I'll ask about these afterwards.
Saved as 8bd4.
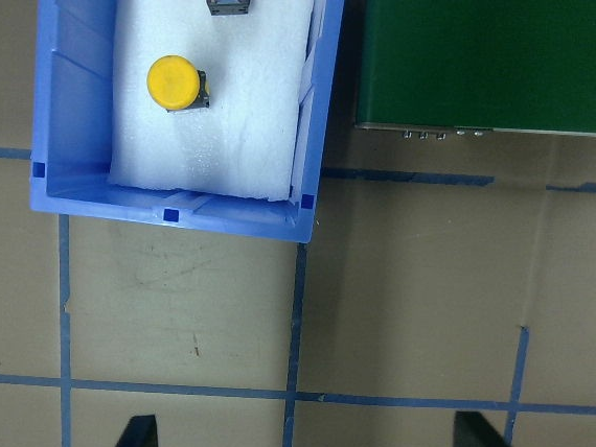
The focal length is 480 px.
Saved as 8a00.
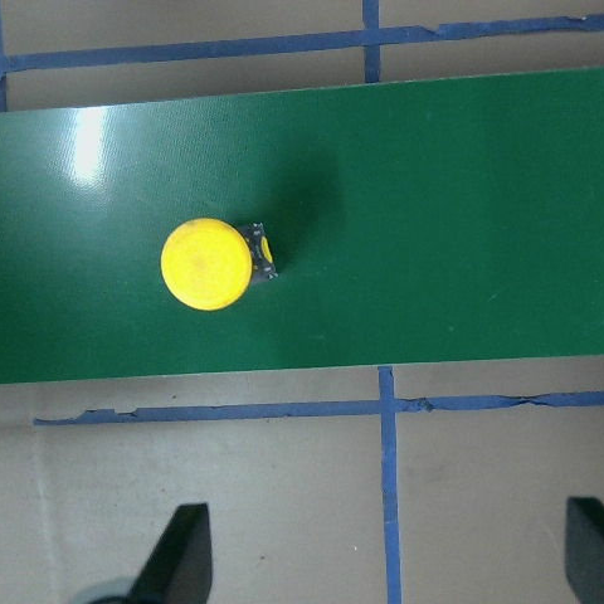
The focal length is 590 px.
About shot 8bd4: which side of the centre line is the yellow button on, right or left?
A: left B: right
A
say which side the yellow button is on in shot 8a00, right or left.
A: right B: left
B
